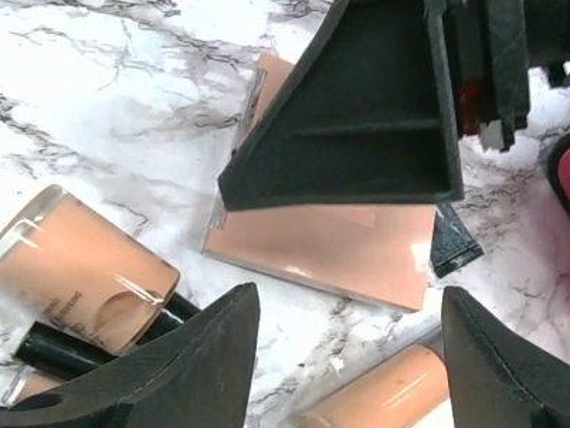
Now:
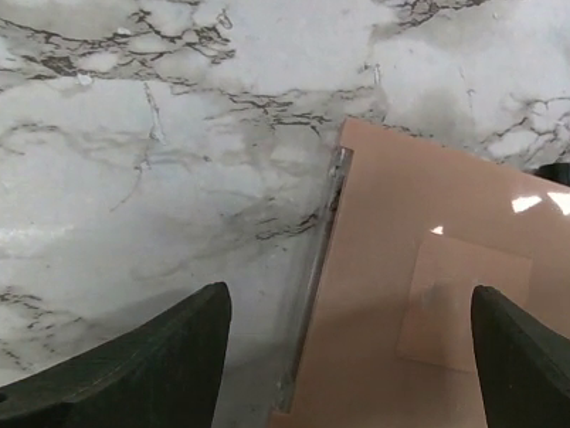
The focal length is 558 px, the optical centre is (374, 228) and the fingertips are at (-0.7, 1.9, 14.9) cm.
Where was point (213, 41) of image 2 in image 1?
[166, 3]
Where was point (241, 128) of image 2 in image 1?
[185, 56]
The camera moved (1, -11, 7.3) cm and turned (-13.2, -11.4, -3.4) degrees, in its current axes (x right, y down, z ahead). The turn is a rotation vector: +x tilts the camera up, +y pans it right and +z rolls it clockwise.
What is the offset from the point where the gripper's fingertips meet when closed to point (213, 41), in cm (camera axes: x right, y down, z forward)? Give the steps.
Match in image 1: (166, 3)
Lens distortion: small
Corrected for the turn = (166, 3) rotated by (13.2, 11.4, 3.4) degrees = (285, -158)
Parallax in y = -158 − 41 = -199 px
Pixels from centre = -158 − 228 = -386 px
Depth = (focal length × move down − pixels from centre × move ahead) / parallax = (558 × (-11) − (-386) × 7.3) / (-199) = (-6138 − (-2817.8)) / (-199) = -3320.2 / (-199) = 16.7 cm
Right of the camera = (x − centre x) × depth / focal length = (213 − 374) × 16.7 / 558 = -4.8 cm
Down from the camera = (y − centre y) × depth / focal length = (41 − 228) × 16.7 / 558 = -5.6 cm
From the fingertips = (right, down, depth) − fingertips = (-4.8, -5.6, 16.7) − (-0.7, 1.9, 14.9) = (-4.1, -7.5, 1.8) cm
Would closing now pinch that exact spot? no
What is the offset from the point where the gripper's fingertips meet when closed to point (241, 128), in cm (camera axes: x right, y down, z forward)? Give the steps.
Match in image 1: (185, 56)
Lens distortion: small
Corrected for the turn = (185, 56) rotated by (13.2, 11.4, 3.4) degrees = (304, -95)
Parallax in y = -95 − 128 = -223 px
Pixels from centre = -95 − 228 = -323 px
Depth = (focal length × move down − pixels from centre × move ahead) / parallax = (558 × (-11) − (-323) × 7.3) / (-223) = (-6138 − (-2357.9)) / (-223) = -3780.1 / (-223) = 17.0 cm
Right of the camera = (x − centre x) × depth / focal length = (241 − 374) × 17.0 / 558 = -4.1 cm
Down from the camera = (y − centre y) × depth / focal length = (128 − 228) × 17.0 / 558 = -3.0 cm
From the fingertips = (right, down, depth) − fingertips = (-4.1, -3.0, 17.0) − (-0.7, 1.9, 14.9) = (-3.4, -4.9, 2.1) cm
Would closing now pinch that exact spot? no
